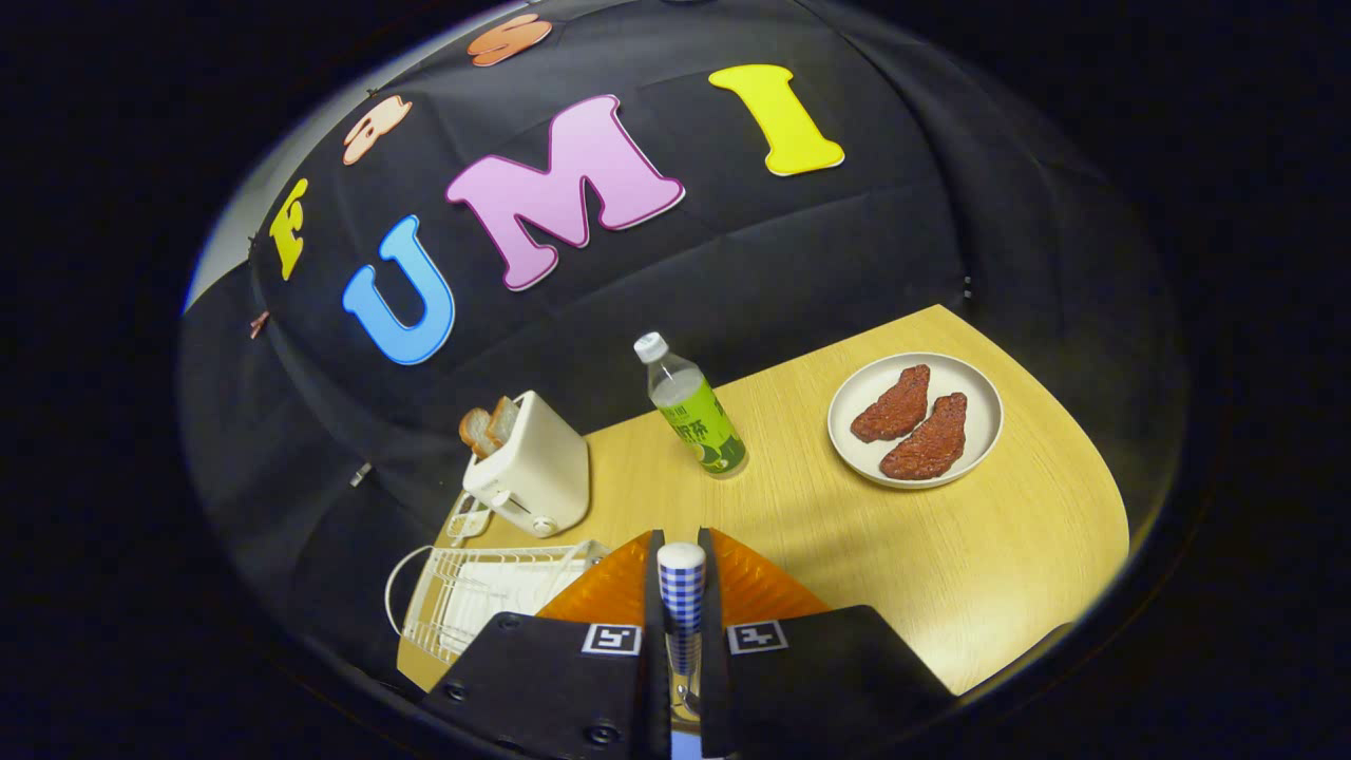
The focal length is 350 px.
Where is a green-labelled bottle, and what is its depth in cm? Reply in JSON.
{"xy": [691, 406], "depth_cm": 32.4}
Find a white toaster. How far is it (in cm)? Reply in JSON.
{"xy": [528, 470], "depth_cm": 37.3}
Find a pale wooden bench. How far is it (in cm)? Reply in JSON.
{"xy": [950, 549], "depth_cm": 19.6}
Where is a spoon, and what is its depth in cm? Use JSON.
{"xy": [682, 596], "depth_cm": 8.1}
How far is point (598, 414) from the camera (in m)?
0.670
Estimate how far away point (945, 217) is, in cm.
46.5
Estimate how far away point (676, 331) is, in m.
0.575
